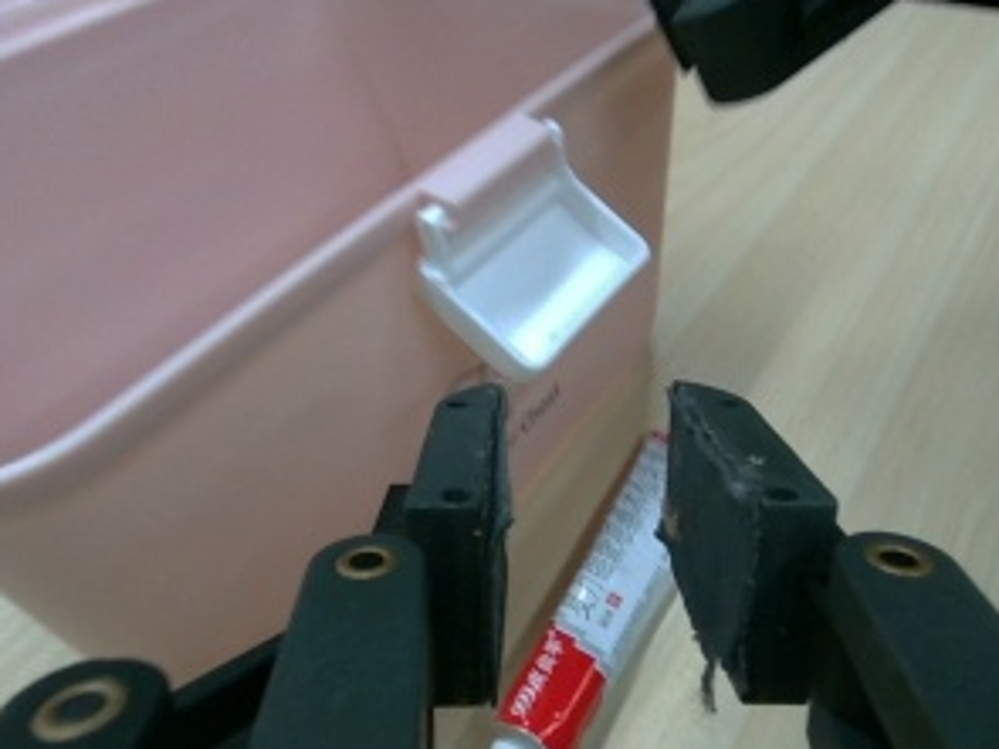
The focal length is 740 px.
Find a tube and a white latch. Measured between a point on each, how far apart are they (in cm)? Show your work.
Tube: at (621, 591), depth: about 19.7 cm
White latch: at (529, 262), depth: about 15.1 cm
Gap in the image plane: about 8.4 cm
Depth gap = 19.7 - 15.1 = 4.6 cm
Total distance = sqrt(gap in the image plane^2 + depth gap^2) = sqrt(8.4^2 + 4.6^2) = 9.6 cm
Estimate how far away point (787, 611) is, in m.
0.068
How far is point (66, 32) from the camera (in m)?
0.215
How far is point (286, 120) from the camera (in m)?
0.284
